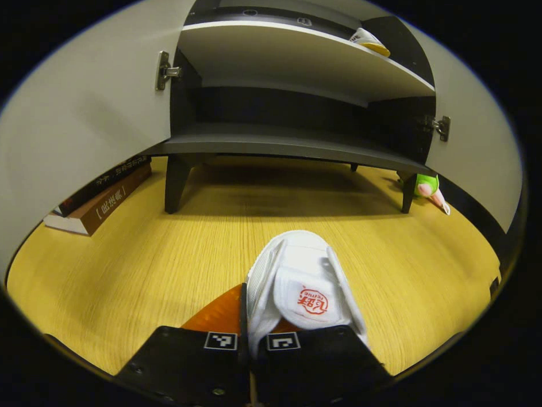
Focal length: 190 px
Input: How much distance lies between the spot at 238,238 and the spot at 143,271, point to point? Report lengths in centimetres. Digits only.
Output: 12
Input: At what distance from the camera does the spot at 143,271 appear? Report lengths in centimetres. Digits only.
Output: 15
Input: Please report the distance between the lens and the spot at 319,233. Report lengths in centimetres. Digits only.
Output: 24
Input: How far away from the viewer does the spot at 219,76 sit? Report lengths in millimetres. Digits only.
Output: 292
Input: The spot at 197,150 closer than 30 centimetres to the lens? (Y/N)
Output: Y.
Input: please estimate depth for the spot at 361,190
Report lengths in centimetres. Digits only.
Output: 37
